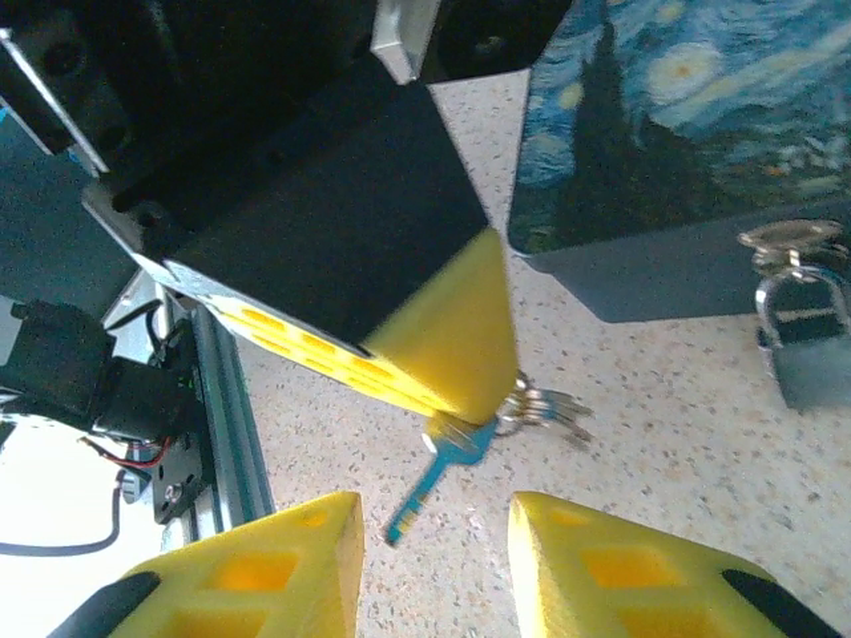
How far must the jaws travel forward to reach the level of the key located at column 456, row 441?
1.9 cm.
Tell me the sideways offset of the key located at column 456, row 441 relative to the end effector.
0.5 cm right.
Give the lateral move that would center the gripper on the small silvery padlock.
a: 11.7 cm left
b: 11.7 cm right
b
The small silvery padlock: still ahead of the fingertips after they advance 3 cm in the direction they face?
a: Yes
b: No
a
